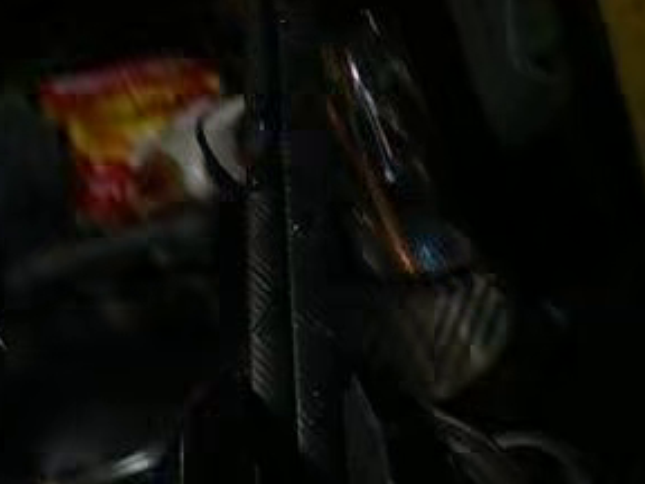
sensor-to-point at (115, 290) distance: 0.570 meters
the point at (307, 464) distance to camera: 0.088 meters
range to the point at (184, 447): 0.081 meters
how much farther the point at (498, 99) is than the point at (287, 348): 0.326 meters
farther from camera (the point at (301, 299) vs the point at (162, 68)): the point at (162, 68)
Euclidean the point at (498, 99)–the point at (301, 299): 0.336 meters
the point at (307, 464) to the point at (115, 290) dist: 0.500 meters
